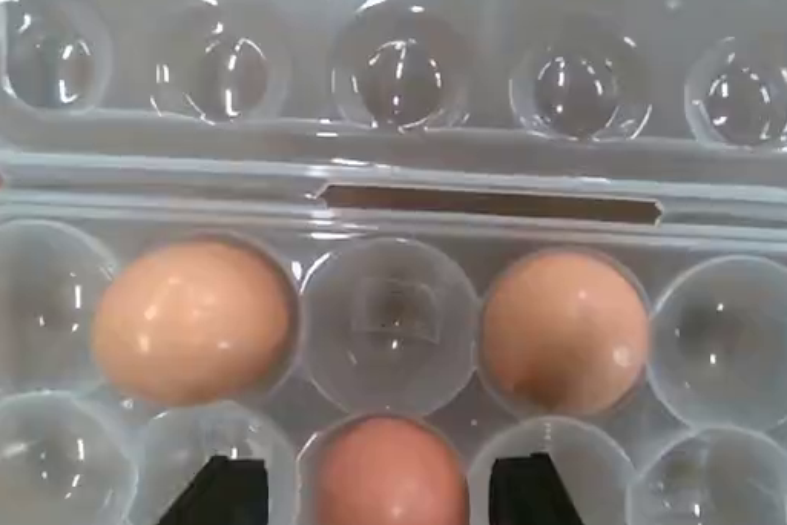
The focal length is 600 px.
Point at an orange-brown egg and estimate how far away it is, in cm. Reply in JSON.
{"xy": [563, 330], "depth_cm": 13.8}
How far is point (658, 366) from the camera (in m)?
0.165
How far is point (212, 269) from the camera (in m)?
0.144
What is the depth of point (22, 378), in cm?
16.6
